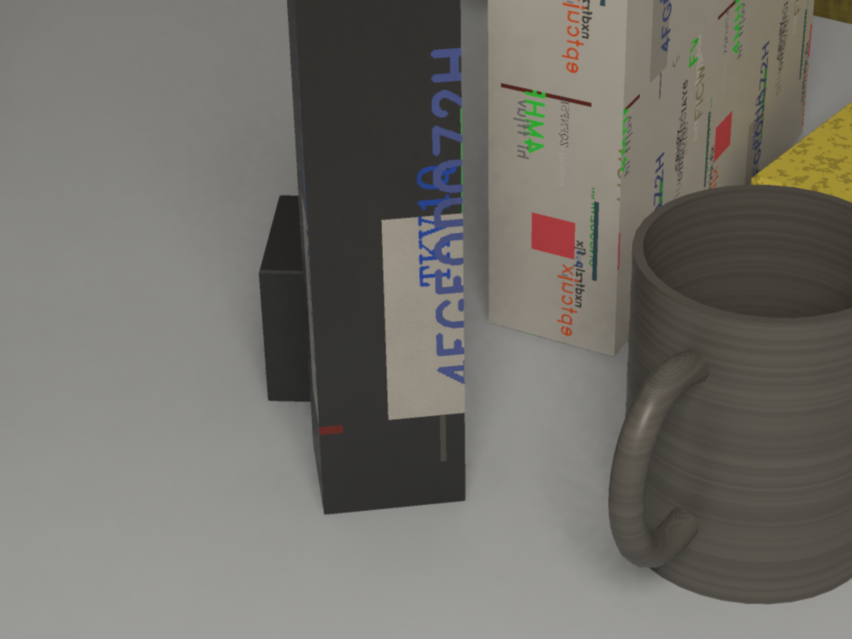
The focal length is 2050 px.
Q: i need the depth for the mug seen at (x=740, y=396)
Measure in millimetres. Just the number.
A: 566
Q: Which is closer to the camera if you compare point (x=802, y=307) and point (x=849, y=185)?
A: point (x=802, y=307)
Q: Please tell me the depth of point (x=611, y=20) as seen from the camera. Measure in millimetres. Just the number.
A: 649
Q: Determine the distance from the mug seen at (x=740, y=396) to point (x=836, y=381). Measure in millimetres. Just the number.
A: 27
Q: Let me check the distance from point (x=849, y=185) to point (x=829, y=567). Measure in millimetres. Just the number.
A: 205
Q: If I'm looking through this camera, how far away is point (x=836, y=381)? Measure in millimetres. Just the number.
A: 564
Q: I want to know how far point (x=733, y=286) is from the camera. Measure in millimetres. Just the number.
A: 632
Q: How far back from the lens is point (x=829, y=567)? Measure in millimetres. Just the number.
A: 602
